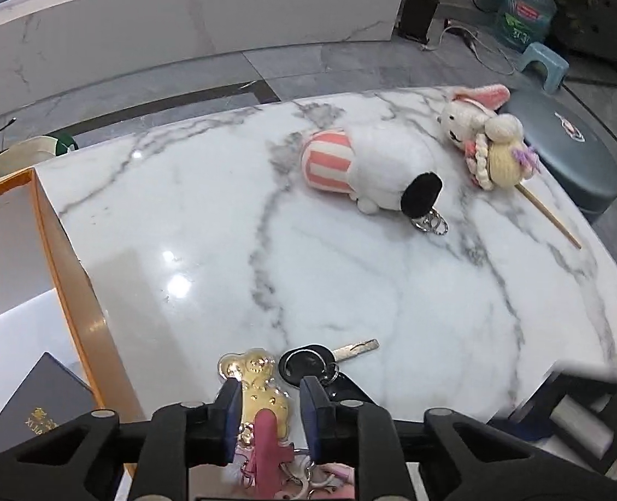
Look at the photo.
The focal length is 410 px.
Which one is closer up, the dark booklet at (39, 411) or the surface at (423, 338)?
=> dark booklet at (39, 411)
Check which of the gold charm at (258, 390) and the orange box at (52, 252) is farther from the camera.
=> gold charm
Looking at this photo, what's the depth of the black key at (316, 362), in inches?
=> 10.1
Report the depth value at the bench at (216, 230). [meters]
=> 0.321
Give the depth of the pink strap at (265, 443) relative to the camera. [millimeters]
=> 220
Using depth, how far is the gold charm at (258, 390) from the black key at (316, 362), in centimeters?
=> 4.2
